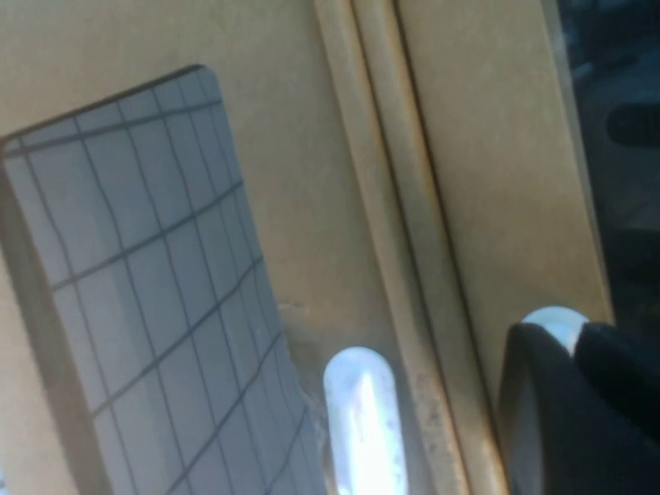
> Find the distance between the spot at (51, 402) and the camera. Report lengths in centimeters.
17.7 centimeters.
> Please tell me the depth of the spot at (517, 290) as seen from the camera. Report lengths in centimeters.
12.5 centimeters.
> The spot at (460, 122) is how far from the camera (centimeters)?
12.3 centimeters.
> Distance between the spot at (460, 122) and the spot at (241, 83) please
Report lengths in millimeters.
49 millimeters.
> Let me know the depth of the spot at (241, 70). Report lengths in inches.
5.5 inches.
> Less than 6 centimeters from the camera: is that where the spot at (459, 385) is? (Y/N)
N.
